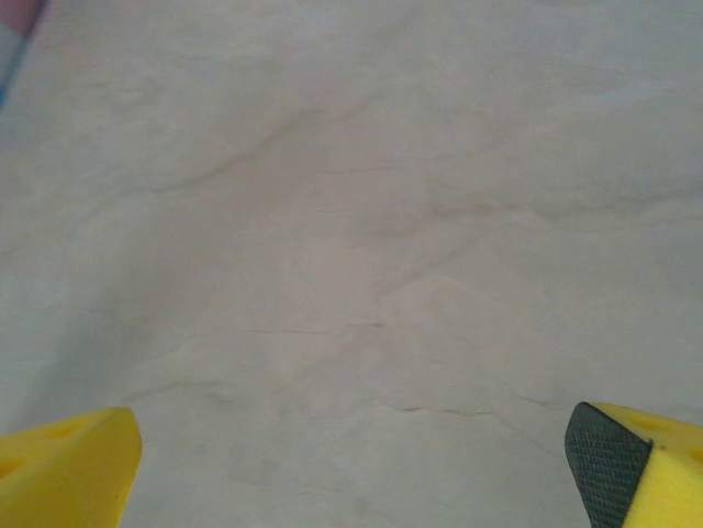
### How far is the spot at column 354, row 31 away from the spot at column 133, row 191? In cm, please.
25.4 cm

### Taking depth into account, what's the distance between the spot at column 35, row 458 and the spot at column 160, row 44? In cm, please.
50.9 cm

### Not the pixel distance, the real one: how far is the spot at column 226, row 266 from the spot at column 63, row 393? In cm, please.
19.7 cm

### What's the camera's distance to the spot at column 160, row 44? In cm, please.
46.9 cm

